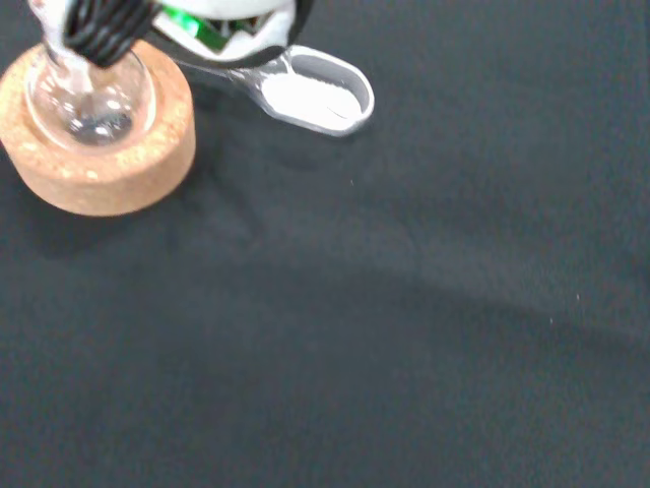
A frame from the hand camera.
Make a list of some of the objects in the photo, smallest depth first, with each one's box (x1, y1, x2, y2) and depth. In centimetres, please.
round-bottom glass flask: [25, 43, 155, 156], 24.5 cm
cork ring stand: [0, 42, 196, 217], 25.0 cm
white powder: [261, 73, 362, 131], 30.4 cm
clear plastic scoop: [172, 45, 375, 137], 30.5 cm

